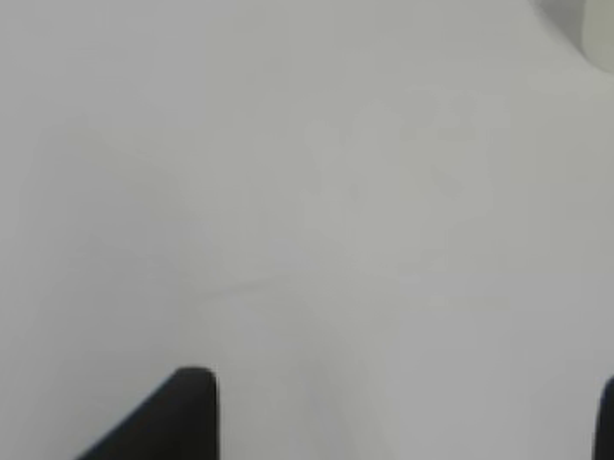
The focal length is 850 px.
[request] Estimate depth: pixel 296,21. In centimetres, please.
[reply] 51.4
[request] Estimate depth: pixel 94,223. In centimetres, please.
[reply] 43.3
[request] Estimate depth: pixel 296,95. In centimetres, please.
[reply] 47.6
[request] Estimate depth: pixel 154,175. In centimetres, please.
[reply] 44.9
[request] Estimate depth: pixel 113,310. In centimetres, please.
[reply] 40.2
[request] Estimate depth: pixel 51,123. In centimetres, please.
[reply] 47.7
